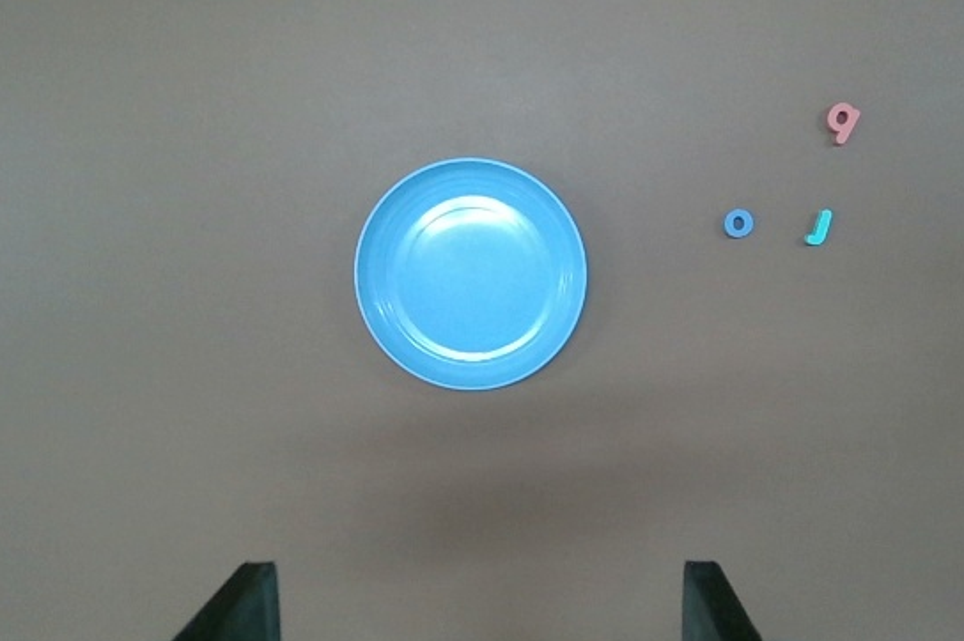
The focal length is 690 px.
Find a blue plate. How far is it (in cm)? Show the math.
Position in the image: (472, 266)
Endpoints: (355, 273), (585, 273)
Span in the image = 585 - 355 = 230 px
Real span ≈ 19.6 cm
Distance from the camera = focal length × real span / span in the image = 690 × 19.6 / 230 = 58.8 cm
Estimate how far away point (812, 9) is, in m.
0.58
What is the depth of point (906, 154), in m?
0.60
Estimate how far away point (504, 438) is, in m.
0.62
